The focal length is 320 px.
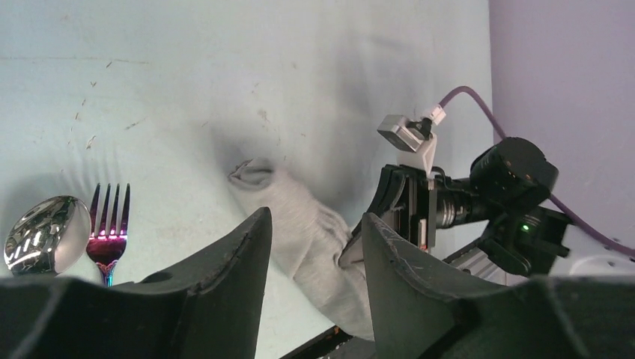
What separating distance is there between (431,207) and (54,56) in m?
0.346

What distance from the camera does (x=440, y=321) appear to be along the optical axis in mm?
54

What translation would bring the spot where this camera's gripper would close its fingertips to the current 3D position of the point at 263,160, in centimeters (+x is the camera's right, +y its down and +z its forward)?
(-5.5, -3.8, 17.4)

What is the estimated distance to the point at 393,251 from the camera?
0.312ft

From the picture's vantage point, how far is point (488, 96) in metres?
0.708

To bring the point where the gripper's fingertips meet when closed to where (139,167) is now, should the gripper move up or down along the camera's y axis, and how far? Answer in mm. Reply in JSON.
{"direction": "up", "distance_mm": 28}

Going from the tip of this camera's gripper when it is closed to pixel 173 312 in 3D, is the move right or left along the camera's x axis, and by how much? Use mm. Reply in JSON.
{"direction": "left", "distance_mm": 22}

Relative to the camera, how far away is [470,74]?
2.120 feet

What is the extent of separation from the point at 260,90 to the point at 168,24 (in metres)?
0.099

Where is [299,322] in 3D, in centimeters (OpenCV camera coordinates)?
(-2.3, 16.5, 37.3)

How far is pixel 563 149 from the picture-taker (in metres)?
0.674

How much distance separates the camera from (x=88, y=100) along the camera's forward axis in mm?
235

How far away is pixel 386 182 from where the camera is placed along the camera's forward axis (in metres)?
0.366

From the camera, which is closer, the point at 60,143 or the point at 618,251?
the point at 60,143

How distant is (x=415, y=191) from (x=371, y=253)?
241 mm

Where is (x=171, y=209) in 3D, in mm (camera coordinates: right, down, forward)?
(-127, 24, 276)

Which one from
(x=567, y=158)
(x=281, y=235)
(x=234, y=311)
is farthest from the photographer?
(x=567, y=158)

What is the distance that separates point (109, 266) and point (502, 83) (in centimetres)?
82.0

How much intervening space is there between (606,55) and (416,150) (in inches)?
21.45

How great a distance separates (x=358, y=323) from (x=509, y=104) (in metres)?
0.637

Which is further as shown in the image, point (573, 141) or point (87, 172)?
point (573, 141)

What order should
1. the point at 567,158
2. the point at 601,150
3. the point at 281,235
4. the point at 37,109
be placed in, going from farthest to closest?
the point at 567,158 → the point at 601,150 → the point at 281,235 → the point at 37,109

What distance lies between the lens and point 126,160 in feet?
0.829

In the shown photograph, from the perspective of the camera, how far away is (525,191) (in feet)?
1.073

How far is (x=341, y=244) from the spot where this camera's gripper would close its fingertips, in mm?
205

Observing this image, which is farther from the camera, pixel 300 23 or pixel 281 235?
pixel 300 23

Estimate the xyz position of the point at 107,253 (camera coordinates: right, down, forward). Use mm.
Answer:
(-161, 55, 242)
